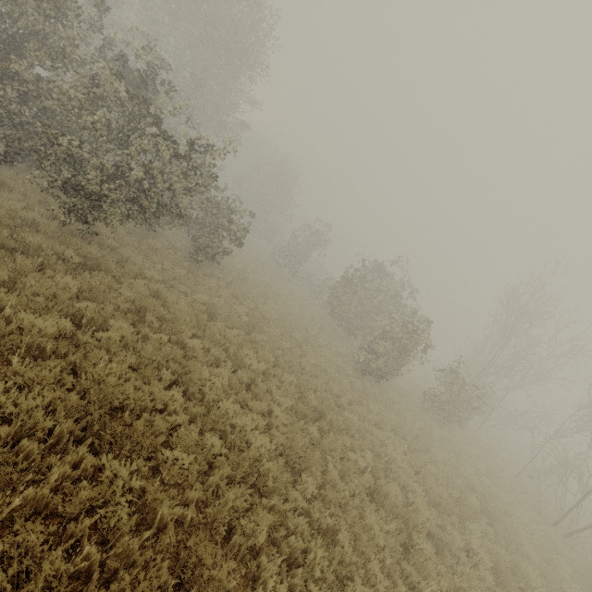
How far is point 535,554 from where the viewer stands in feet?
32.5

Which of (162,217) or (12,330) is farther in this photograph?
(162,217)

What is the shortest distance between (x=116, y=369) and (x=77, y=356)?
2.29ft

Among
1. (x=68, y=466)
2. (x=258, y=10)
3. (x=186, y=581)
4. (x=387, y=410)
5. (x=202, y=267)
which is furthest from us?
(x=258, y=10)

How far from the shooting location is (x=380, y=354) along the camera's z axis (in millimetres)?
15719

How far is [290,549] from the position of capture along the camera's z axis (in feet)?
15.9

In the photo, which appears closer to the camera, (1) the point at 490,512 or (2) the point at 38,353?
(2) the point at 38,353

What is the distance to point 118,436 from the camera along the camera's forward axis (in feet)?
14.6

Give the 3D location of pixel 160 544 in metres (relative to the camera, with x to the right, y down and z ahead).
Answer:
(-1.83, 3.36, 4.01)

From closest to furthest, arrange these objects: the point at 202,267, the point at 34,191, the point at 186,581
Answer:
1. the point at 186,581
2. the point at 34,191
3. the point at 202,267

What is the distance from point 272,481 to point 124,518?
2.90 meters

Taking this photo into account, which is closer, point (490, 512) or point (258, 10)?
point (490, 512)

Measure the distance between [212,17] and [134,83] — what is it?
14208 mm

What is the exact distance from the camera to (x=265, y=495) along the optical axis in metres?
5.41

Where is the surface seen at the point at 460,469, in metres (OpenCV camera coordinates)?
(7.20, 7.60, 12.98)

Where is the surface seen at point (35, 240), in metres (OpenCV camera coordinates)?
(-6.67, -1.41, 7.59)

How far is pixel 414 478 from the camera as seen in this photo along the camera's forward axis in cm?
930

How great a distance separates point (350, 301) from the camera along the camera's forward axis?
21750mm

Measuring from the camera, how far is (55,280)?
7.20m

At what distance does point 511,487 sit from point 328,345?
11.1 metres

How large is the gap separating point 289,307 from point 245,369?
11.5 metres

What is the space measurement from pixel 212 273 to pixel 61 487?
13.4 metres
